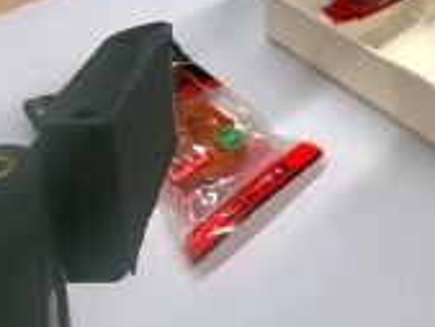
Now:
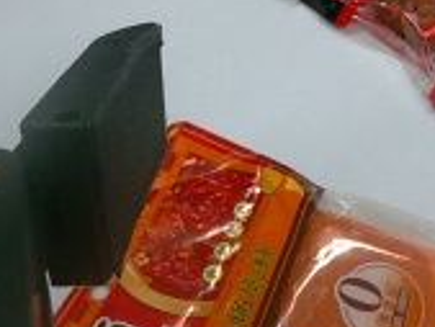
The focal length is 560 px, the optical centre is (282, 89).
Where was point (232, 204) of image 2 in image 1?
out of view
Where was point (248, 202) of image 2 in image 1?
out of view
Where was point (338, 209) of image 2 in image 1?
out of view
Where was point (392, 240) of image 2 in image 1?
out of view
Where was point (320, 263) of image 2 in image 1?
out of view
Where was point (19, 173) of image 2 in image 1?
on the gripper
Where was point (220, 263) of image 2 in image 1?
out of view
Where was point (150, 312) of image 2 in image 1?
out of view
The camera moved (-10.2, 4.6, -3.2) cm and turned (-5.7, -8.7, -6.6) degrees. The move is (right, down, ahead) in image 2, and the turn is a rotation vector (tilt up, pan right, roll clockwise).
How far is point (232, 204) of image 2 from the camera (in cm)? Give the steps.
Match in image 1: out of view, so can't triangulate
Depth by eye ≈ 27.0 cm
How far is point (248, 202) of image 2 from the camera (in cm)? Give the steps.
Match in image 1: out of view, so can't triangulate
Depth by eye ≈ 27.1 cm
